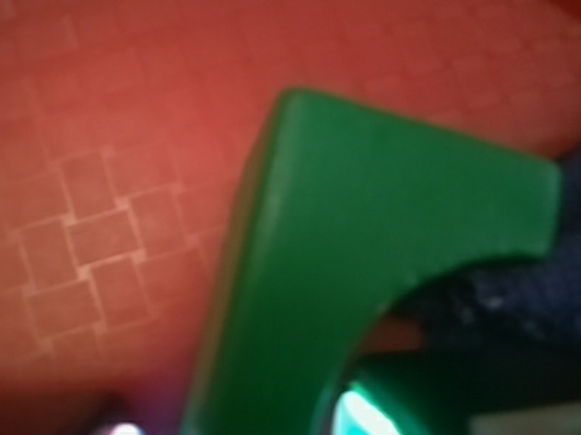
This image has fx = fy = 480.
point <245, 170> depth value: 7.2 cm
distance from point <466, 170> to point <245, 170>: 3.0 cm
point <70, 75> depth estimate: 7.1 cm
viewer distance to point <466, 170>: 6.5 cm
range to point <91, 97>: 7.1 cm
